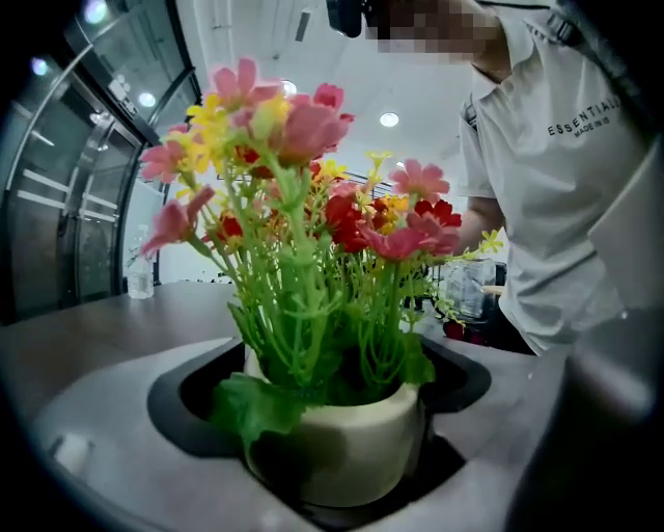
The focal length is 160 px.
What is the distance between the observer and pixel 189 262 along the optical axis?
2624 millimetres

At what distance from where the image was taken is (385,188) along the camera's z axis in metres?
4.819

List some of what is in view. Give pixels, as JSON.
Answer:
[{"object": "cream flower pot", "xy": [342, 447]}]
